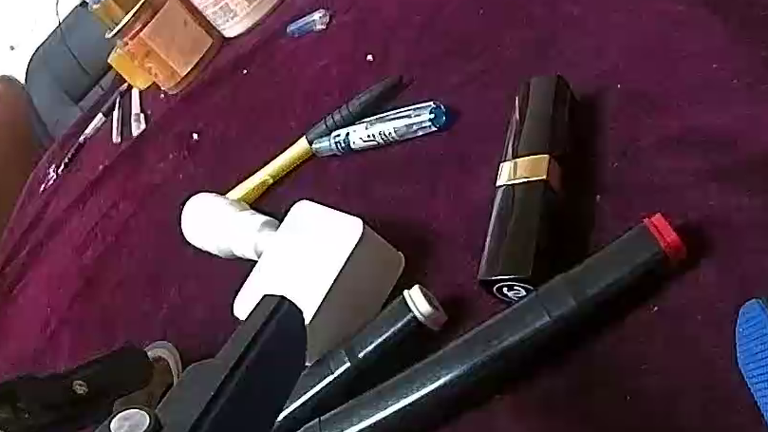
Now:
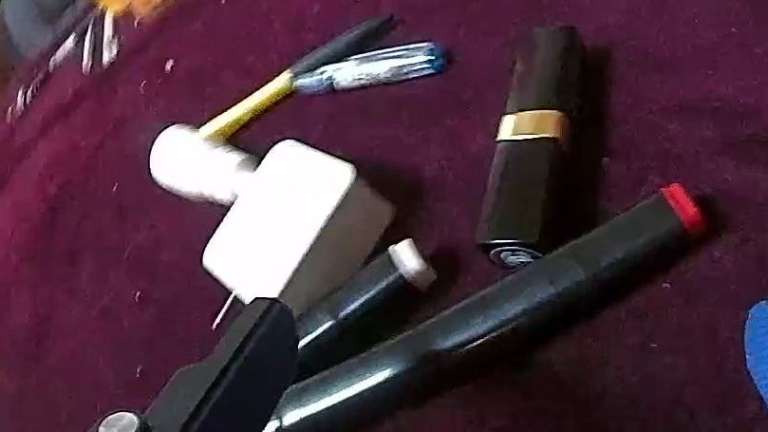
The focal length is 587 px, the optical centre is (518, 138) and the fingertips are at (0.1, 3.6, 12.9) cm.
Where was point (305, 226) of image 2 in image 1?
[322, 276]
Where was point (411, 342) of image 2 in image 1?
[421, 373]
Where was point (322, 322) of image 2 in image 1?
[341, 363]
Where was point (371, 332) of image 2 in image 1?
[387, 371]
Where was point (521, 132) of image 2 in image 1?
[517, 177]
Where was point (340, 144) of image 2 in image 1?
[355, 203]
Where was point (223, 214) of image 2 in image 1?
[249, 270]
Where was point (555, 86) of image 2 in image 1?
[547, 132]
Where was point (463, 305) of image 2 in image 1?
[467, 337]
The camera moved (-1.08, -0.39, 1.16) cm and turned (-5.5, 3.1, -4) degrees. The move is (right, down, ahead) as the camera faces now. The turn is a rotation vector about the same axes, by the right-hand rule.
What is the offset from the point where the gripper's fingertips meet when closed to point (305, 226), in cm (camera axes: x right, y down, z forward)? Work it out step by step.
Same point in image 1: (322, 276)
Lens distortion: small
With the camera's turn undone = (322, 276) rotated by (5.5, -3.1, 4) degrees = (282, 205)
Parallax in x = 282 - 305 = -23 px
Pixels from centre = 282 - 518 = -236 px
Depth = (focal length · move right - pixels from centre · move ahead) / parallax = (587 · (-1.08) - (-236) · 1.16) / (-23) = (-633.96 - (-273.76)) / (-23) = -360.2 / (-23) = 15.7 cm
Right of the camera ≈ -6.0 cm
Down from the camera ≈ 2.5 cm
From the fingertips = (right, down, depth) - fingertips = (-6.0, 2.5, 15.7) - (0.1, 3.6, 12.9) = (-6.1, -1.1, 2.8) cm
Would the fingertips close on that exact spot? no
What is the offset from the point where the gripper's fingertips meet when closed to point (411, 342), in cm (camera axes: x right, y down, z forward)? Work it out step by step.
Same point in image 1: (421, 373)
Lens distortion: too large to triangulate
Depth ≈ 13.5 cm
Right of the camera ≈ -2.6 cm
Down from the camera ≈ 5.0 cm
From the fingertips = (right, down, depth) - fingertips = (-2.6, 5.0, 13.5) - (0.1, 3.6, 12.9) = (-2.7, 1.4, 0.6) cm
Would the fingertips close on that exact spot? maybe
